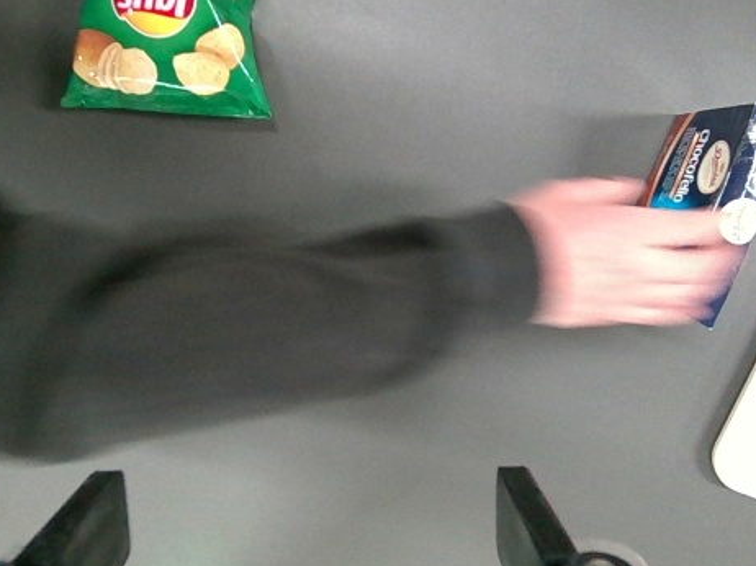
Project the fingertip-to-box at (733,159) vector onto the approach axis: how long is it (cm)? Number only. 22.5
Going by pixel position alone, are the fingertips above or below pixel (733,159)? Below
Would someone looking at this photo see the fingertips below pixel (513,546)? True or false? False
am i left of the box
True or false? True
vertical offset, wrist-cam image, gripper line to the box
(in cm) up 8.0
